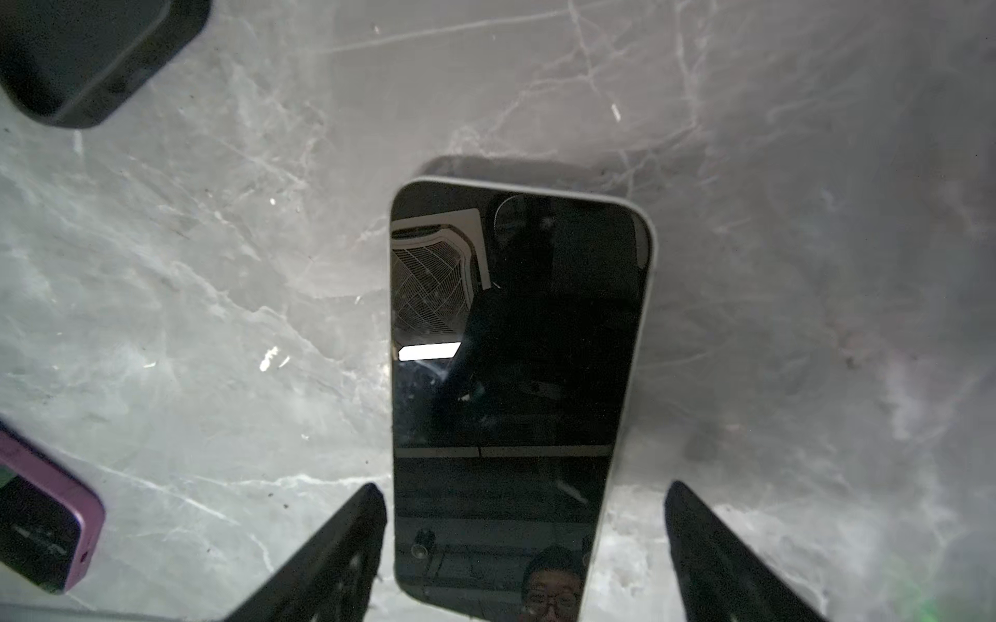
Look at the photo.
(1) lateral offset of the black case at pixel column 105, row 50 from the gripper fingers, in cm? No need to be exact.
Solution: left by 12 cm
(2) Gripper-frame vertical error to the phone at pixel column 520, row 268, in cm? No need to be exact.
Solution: up by 5 cm
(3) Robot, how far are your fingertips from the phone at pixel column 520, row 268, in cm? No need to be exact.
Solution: around 6 cm
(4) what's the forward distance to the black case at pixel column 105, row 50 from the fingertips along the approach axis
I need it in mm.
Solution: around 64 mm
